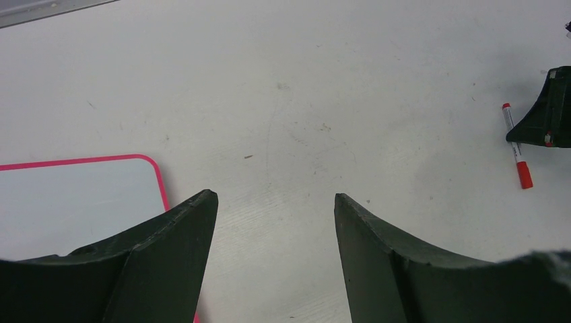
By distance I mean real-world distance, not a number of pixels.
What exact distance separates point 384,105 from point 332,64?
0.353 feet

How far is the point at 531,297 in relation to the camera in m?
0.034

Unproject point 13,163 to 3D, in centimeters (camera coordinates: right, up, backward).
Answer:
(-39.0, 0.2, -41.6)

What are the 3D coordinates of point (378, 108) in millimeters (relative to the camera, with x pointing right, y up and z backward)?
(151, 90, -463)

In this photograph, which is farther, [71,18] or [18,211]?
[71,18]

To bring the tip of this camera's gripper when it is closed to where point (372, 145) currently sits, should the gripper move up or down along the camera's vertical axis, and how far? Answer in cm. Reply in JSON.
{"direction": "up", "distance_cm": 4.7}

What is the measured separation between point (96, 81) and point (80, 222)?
0.223 meters

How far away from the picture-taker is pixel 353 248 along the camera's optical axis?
0.356ft

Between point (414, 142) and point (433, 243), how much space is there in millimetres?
150

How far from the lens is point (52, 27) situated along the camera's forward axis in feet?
1.596

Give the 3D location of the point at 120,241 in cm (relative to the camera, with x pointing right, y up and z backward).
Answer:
(-4.7, -2.2, -8.3)

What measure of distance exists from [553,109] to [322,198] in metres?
0.311

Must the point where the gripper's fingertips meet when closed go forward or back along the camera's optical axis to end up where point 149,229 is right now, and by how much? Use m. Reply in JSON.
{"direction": "back", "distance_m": 0.056}

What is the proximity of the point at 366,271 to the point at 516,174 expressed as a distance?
0.480 metres

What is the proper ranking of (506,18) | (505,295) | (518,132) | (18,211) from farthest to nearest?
(506,18)
(518,132)
(18,211)
(505,295)

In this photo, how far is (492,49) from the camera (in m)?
0.506

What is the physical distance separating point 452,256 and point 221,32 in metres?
0.513

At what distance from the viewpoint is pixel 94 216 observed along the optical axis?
0.393 metres

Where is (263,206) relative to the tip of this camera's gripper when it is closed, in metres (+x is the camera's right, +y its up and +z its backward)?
(-0.023, -0.042, -0.262)

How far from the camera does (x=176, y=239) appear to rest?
0.097 metres

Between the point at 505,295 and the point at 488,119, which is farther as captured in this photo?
the point at 488,119

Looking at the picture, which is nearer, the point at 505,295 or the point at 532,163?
the point at 505,295

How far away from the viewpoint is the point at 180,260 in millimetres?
102

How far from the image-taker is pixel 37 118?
0.437 metres

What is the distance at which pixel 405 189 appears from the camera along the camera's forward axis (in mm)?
426

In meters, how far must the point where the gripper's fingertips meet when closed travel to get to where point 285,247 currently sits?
0.265

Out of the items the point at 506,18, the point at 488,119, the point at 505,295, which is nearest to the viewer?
the point at 505,295
